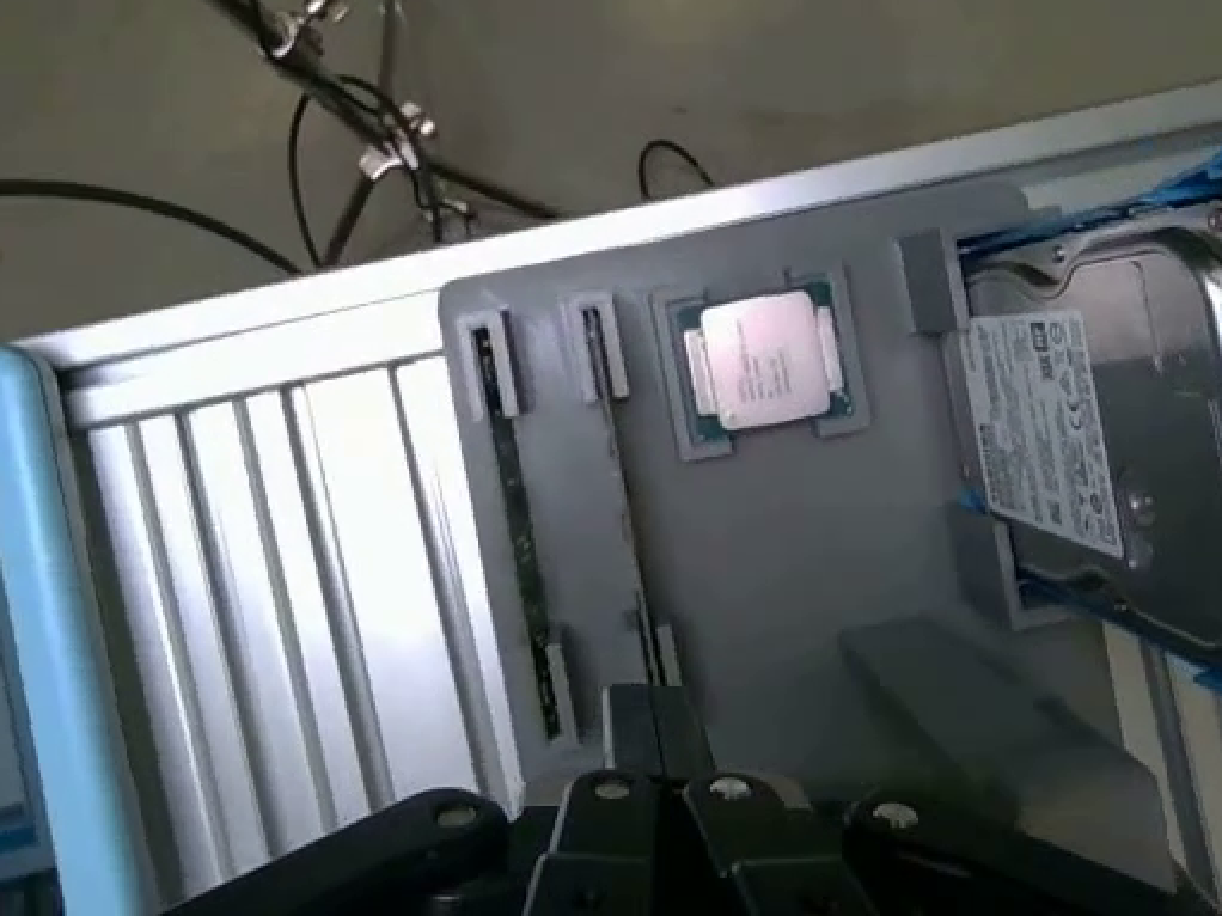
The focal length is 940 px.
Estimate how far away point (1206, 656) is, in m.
0.21
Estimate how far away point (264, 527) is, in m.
0.34
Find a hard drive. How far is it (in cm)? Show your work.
Location: (1108, 364)
Opposite edges: (1085, 230), (1156, 638)
Span in the image = sqrt((1156 - 1085)^2 + (638 - 230)^2) = 414 px
True span ≈ 9.9 cm
Depth = focal length * true span / span in the image = 940 * 9.9 / 414 = 22.5 cm
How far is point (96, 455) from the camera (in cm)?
33.4
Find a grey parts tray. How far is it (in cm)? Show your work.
Location: (790, 534)
Opposite edges: (485, 559), (959, 477)
Span in the image = sqrt((959 - 485)^2 + (559 - 477)^2) = 481 px
True span ≈ 16.6 cm
Depth = focal length * true span / span in the image = 940 * 16.6 / 481 = 32.4 cm
